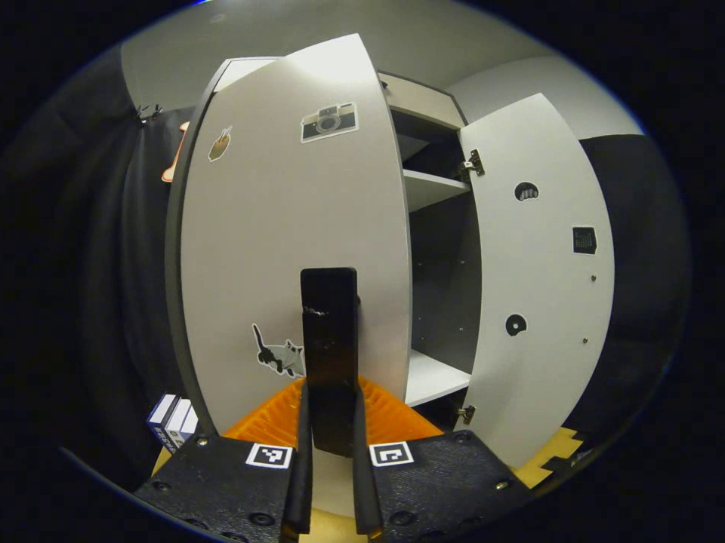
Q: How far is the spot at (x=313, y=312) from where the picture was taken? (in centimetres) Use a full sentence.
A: Along the camera's viewing axis, the spot at (x=313, y=312) is 11.7 cm out.
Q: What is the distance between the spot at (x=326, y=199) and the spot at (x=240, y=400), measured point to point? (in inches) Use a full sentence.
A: The vector from the spot at (x=326, y=199) to the spot at (x=240, y=400) has a length of 8.7 in.
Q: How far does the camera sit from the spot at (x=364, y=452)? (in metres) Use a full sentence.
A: Relative to the camera, the spot at (x=364, y=452) sits at a depth of 0.063 m.
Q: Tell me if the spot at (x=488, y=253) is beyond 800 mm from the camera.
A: Nope
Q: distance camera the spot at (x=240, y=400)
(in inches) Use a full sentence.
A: The spot at (x=240, y=400) is at a depth of 7.2 in.
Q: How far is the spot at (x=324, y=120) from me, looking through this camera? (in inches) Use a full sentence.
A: The range from the camera to the spot at (x=324, y=120) is 6.4 in.
